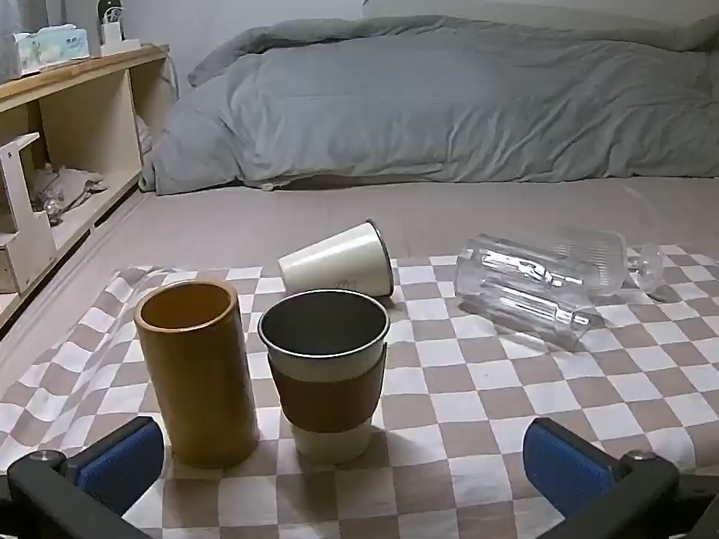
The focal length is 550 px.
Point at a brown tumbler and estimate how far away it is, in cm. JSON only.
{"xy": [196, 369], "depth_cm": 34.3}
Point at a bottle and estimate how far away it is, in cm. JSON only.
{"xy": [110, 29], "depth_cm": 120.5}
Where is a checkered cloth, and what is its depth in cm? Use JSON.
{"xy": [695, 376], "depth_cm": 42.9}
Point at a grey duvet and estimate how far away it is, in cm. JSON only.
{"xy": [374, 99], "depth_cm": 118.0}
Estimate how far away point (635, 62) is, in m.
1.278
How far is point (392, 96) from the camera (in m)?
1.187
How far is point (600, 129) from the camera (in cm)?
120.1
